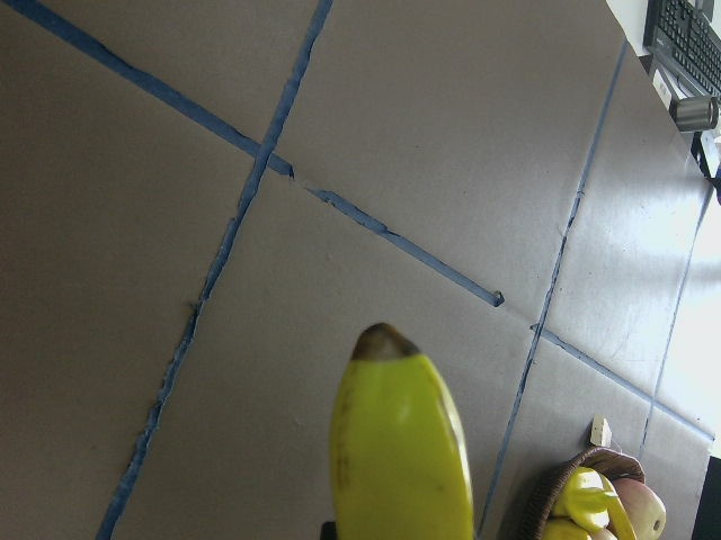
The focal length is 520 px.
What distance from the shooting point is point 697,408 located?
1.004 metres

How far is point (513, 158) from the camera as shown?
0.533 m

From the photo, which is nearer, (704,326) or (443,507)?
(443,507)

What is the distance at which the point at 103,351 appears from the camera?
0.296 meters

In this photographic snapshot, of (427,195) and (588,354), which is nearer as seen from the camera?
(427,195)

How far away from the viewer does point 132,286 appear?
30.3 centimetres

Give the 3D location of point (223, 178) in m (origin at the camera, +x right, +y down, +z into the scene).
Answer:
(-0.087, -0.060, 0.332)

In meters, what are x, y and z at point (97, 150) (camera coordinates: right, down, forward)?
(-0.143, -0.067, 0.284)

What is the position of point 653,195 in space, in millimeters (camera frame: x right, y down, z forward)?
(431, -115, 771)

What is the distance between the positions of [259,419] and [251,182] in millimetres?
164

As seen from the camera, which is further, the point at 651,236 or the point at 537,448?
the point at 651,236

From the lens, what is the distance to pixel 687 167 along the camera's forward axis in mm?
851

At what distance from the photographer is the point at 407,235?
0.445m

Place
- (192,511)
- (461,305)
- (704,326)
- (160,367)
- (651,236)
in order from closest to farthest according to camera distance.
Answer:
(160,367), (192,511), (461,305), (651,236), (704,326)

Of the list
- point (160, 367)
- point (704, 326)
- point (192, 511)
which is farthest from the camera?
point (704, 326)

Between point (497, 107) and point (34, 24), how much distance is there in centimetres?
38.7

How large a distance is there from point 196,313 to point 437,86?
280 mm

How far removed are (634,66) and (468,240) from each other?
405 millimetres

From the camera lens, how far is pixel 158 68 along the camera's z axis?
0.984ft

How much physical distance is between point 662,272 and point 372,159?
628mm

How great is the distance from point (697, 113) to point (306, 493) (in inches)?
34.11

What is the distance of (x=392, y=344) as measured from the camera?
0.498ft

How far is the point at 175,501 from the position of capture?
333 millimetres
